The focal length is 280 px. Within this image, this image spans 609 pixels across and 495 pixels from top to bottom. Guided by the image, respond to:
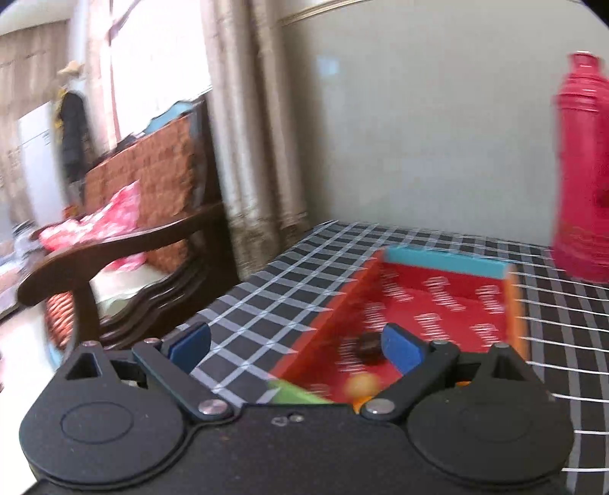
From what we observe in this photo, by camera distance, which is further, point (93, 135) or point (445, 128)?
point (93, 135)

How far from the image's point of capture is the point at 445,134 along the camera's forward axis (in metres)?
0.45

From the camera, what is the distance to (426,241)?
1.582 feet

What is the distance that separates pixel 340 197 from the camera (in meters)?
0.65

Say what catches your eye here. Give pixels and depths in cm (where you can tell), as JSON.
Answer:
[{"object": "black-and-white checked tabletop", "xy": [267, 305], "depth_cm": 36.5}, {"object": "small dark round fruit", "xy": [368, 345], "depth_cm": 23.6}, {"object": "open red box", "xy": [438, 301], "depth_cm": 31.0}, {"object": "wooden armchair", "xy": [126, 244], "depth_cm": 50.7}, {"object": "tall red flask", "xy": [582, 171]}, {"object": "curtain", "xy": [251, 133], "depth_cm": 55.4}]

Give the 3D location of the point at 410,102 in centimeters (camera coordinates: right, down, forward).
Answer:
(21.9, -30.6, 46.7)

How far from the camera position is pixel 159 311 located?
62.0 cm

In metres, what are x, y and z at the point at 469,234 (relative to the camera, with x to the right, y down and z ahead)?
(0.336, -0.047, 0.487)

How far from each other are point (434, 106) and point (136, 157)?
1.03 meters

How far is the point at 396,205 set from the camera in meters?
0.57

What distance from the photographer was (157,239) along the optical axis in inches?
22.26

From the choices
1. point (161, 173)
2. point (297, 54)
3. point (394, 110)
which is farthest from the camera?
point (161, 173)

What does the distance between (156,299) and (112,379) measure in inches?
25.61

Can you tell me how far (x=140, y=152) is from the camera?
0.90m

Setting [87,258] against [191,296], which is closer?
[87,258]

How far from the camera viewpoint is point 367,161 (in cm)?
57.5

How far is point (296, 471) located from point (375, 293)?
30.3 centimetres

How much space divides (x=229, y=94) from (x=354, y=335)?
54.6 centimetres
